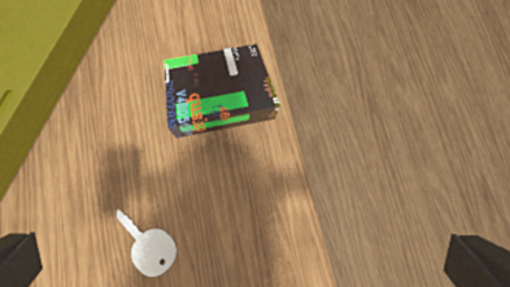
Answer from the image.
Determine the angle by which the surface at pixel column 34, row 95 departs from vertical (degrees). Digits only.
0
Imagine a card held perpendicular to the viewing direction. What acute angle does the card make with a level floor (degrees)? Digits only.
12
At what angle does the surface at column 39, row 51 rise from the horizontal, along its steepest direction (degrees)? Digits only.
1
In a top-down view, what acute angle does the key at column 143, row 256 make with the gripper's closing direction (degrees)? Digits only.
45
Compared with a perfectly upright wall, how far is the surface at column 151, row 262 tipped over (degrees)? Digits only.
90
